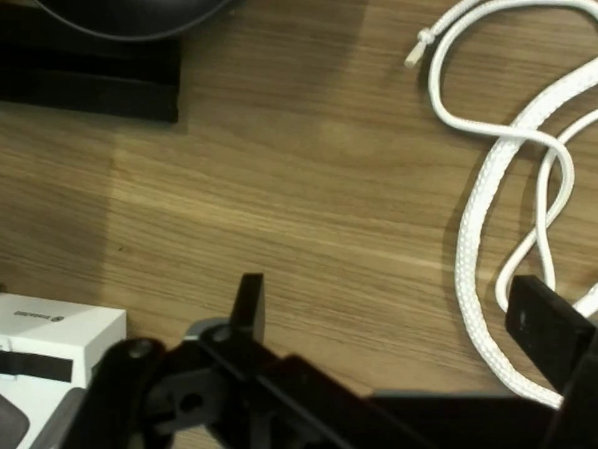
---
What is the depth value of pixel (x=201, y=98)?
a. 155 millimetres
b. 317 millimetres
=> b
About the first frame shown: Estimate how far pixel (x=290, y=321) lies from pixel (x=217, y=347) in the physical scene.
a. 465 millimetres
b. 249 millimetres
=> b
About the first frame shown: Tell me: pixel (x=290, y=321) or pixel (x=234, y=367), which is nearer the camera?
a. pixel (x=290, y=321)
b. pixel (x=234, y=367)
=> b
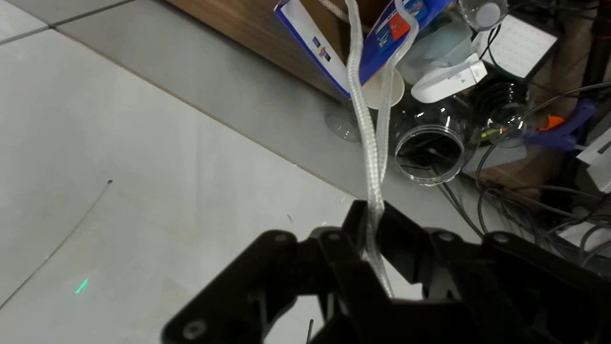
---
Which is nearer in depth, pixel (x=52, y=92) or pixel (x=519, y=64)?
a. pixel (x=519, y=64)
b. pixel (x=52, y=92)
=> b
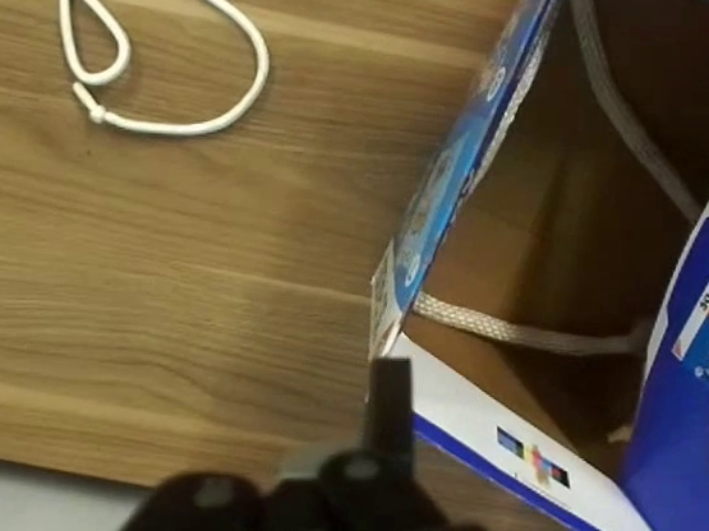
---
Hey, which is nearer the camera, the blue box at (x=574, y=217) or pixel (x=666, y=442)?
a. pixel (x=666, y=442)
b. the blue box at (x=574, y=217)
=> a
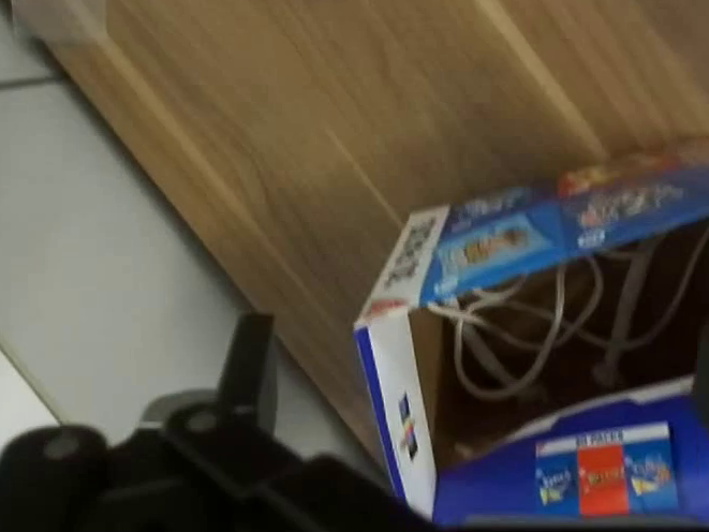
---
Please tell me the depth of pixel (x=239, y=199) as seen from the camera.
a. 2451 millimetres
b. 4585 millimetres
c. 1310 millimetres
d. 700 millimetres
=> d
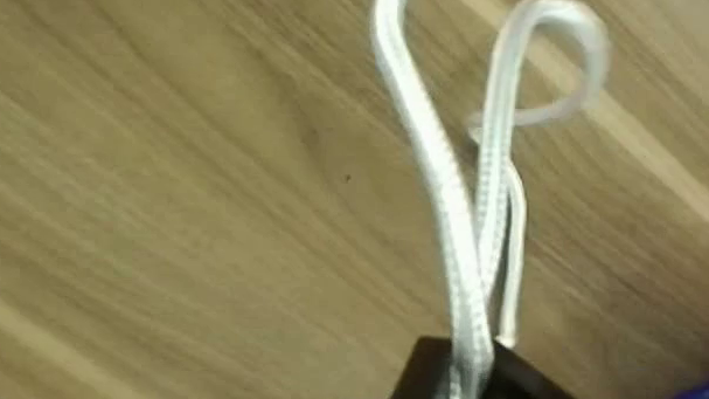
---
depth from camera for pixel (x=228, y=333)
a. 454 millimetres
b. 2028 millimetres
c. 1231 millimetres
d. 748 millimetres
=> a
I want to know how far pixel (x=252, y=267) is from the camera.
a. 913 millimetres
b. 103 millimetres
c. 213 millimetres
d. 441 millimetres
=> d
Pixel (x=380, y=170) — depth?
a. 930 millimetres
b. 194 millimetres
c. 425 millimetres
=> c
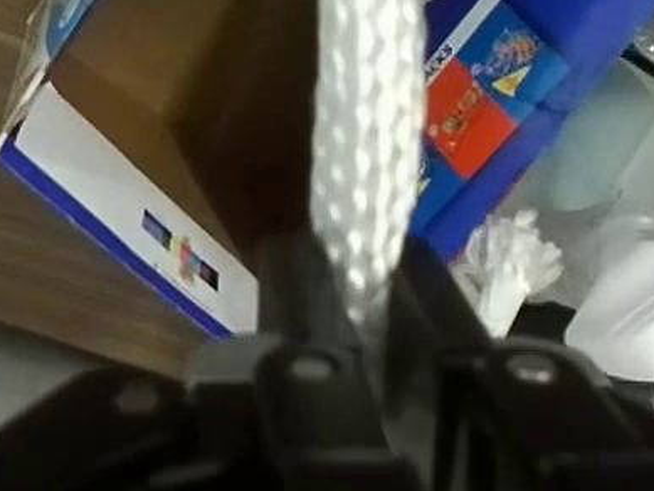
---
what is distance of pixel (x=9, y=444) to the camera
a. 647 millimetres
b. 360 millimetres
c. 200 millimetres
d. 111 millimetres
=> d
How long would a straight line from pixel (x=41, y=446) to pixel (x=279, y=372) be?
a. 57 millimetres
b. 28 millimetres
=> b
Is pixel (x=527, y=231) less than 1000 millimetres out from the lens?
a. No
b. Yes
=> b
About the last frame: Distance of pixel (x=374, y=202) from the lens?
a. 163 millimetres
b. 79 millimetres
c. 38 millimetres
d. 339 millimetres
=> a
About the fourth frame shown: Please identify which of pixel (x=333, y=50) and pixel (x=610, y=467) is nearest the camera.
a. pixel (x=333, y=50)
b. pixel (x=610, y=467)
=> b
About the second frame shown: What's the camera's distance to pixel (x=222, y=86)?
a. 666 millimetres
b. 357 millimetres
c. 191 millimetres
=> a
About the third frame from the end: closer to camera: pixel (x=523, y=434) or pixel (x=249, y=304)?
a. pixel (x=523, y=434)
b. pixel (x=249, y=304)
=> a
